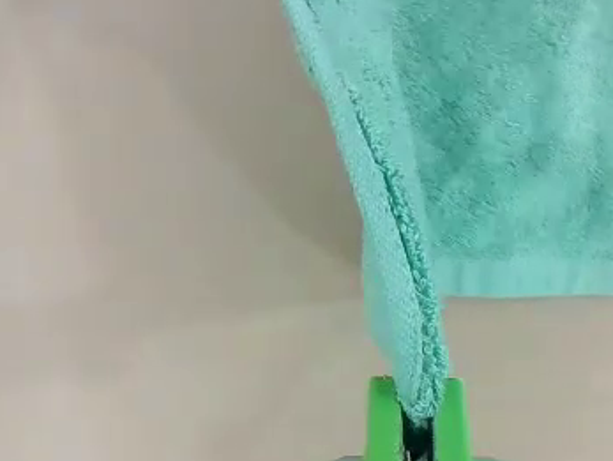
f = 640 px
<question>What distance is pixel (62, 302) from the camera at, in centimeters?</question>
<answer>about 27.8 centimeters</answer>
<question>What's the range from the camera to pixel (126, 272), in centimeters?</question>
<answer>about 27.3 centimeters</answer>
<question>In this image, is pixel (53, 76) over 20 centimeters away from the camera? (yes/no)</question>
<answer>yes</answer>
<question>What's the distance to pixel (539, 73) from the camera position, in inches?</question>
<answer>about 9.5 inches</answer>
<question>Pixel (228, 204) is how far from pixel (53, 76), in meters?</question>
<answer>about 0.092 meters</answer>
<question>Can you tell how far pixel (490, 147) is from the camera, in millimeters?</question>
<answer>about 250 millimeters</answer>
